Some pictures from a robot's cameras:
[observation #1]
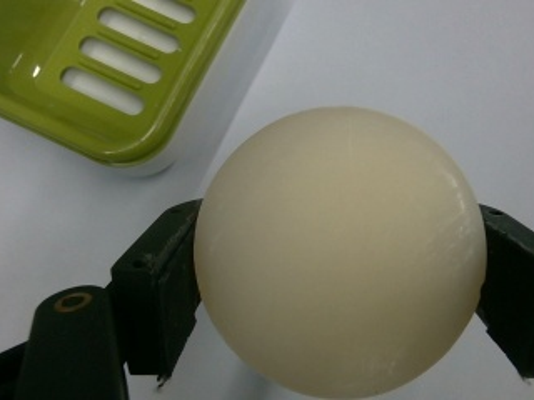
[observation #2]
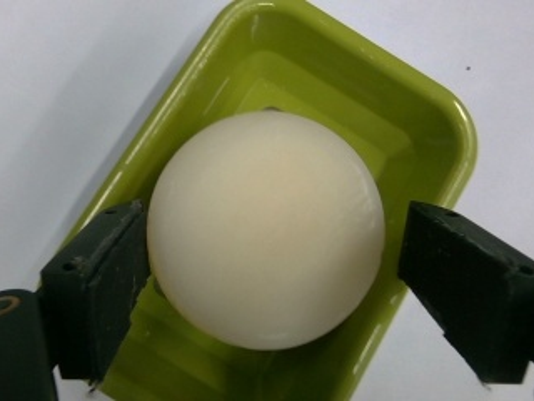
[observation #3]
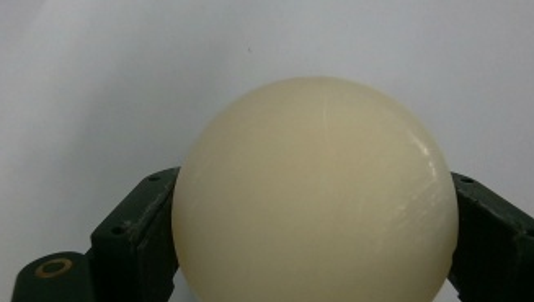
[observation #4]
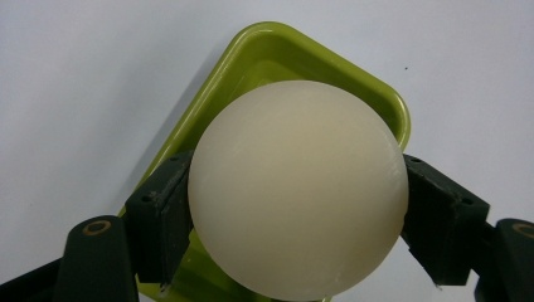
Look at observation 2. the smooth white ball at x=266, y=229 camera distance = 7.5cm
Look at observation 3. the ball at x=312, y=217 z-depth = 7.0cm
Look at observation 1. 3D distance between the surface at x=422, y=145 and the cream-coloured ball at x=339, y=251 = 2.9cm
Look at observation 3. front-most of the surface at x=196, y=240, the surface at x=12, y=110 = the surface at x=196, y=240
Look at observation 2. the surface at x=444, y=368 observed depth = 14.3cm
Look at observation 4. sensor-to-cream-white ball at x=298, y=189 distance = 7.2cm
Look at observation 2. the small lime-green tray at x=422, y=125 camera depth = 12.5cm
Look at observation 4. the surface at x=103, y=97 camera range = 14.7cm
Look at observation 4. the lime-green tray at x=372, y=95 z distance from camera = 12.9cm
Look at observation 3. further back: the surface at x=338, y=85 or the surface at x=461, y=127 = the surface at x=461, y=127
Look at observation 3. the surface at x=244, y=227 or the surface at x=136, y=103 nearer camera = the surface at x=244, y=227
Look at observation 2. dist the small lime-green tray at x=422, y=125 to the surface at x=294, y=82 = 4.7cm
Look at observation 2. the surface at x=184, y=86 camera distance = 10.6cm
